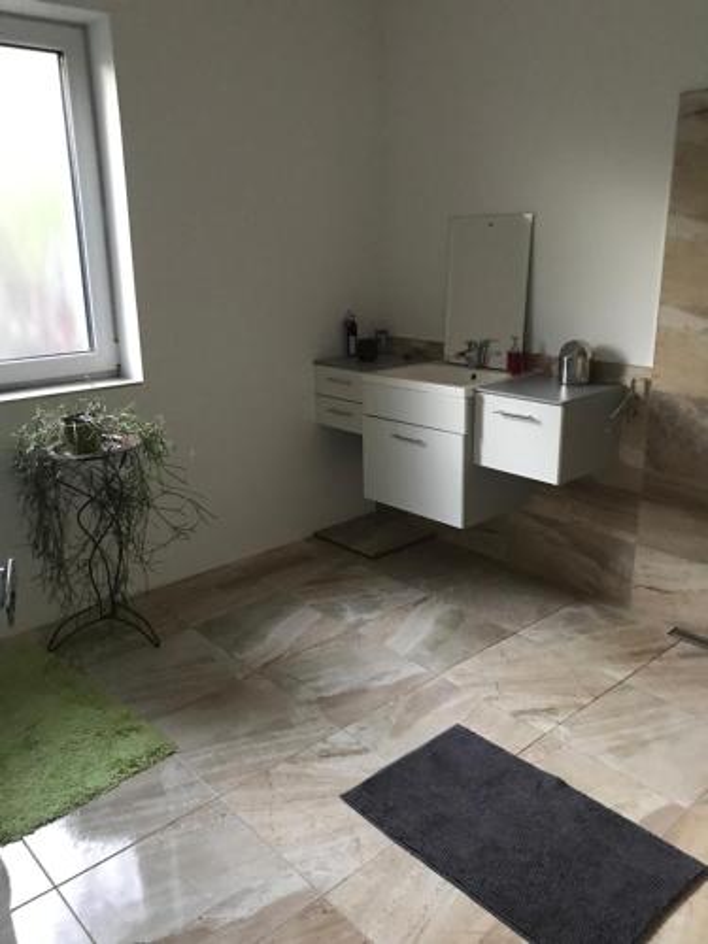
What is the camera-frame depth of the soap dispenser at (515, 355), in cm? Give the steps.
Opposite edges: (515, 335), (513, 376)
Physical span parallel to the image plane: about 17.0 cm
Span in the image = sqrt((515 - 513)^2 + (376 - 335)^2) = 41 px
Focal length: about 770 px
Distance from the camera = focal length * physical span / span in the image = 770 * 17.0 / 41 = 319.3 cm
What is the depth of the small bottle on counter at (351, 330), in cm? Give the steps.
Opposite edges: (350, 310), (350, 356)
Physical span parallel to the image plane: about 22.0 cm
Span in the image = 356 - 310 = 46 px
Distance from the camera = focal length * physical span / span in the image = 770 * 22.0 / 46 = 368.3 cm
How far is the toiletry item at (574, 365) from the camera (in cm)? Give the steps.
Opposite edges: (574, 339), (574, 386)
Physical span parallel to the image plane: about 17.5 cm
Span in the image = 386 - 339 = 47 px
Distance from the camera = focal length * physical span / span in the image = 770 * 17.5 / 47 = 286.7 cm
